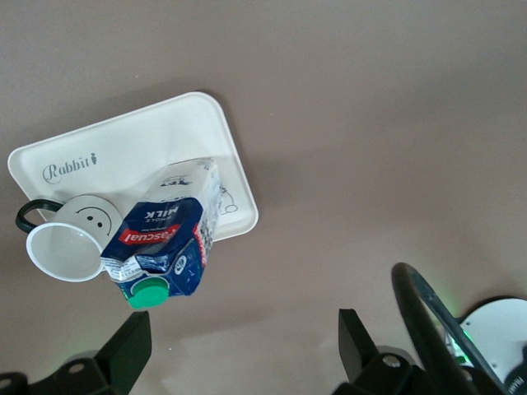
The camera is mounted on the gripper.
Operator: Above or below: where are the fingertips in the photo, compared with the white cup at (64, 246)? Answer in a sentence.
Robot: The fingertips appear below the white cup at (64, 246) in the photo.
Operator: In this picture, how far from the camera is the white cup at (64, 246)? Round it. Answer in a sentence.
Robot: I'd say 44 centimeters.
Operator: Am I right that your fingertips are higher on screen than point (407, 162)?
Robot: No.
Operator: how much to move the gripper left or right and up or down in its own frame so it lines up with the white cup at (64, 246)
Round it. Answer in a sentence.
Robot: The gripper should go 27 centimeters to the left and 4 centimeters down.
